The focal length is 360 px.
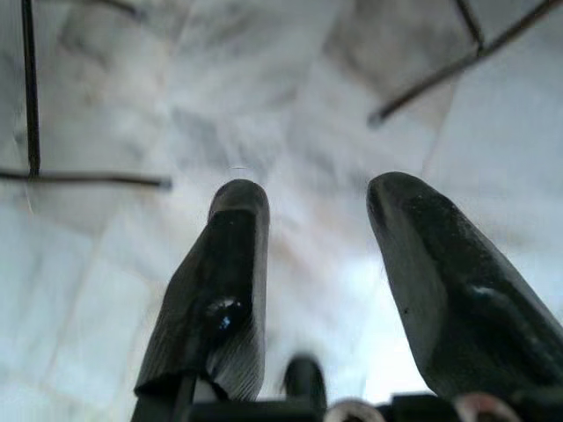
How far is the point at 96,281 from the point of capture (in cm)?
71.4

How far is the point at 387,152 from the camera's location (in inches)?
28.87

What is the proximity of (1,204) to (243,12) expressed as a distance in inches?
28.48

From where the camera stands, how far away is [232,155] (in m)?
0.762

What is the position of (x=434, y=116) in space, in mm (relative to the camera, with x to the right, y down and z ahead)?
(332, -198, 762)

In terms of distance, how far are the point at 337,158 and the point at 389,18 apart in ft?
1.349

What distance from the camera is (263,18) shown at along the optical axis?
0.867 m

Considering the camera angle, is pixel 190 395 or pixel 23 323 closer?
pixel 190 395

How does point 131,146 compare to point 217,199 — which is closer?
point 217,199

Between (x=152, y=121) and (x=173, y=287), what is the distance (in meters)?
0.816

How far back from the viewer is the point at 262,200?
9.2cm

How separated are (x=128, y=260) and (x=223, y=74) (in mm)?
470

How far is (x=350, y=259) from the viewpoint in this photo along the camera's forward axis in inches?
26.80

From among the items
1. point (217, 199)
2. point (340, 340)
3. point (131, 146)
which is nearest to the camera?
point (217, 199)

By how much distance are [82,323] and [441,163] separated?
78.5 centimetres

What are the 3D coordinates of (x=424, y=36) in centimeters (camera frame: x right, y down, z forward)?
(34.4, -41.1, 84.1)

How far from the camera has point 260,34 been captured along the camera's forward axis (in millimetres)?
856

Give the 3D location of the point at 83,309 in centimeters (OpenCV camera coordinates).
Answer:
(-39.2, 20.2, 70.0)

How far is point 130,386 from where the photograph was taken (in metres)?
0.654

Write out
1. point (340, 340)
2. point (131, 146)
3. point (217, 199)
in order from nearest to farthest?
point (217, 199), point (340, 340), point (131, 146)

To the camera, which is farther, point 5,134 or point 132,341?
point 5,134

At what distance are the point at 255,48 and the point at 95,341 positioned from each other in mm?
725

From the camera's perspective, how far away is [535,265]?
651 mm
